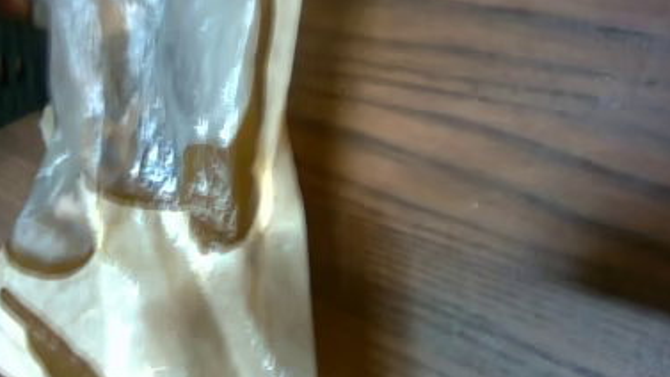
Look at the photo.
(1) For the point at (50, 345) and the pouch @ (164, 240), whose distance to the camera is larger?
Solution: point at (50, 345)
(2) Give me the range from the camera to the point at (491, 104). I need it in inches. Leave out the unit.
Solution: 4.5
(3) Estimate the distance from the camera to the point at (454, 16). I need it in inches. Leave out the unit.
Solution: 4.5
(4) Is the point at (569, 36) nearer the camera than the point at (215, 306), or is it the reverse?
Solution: point at (569, 36)
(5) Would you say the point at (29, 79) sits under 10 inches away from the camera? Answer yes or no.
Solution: Yes
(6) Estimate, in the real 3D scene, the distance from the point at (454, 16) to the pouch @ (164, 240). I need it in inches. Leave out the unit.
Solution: 3.0
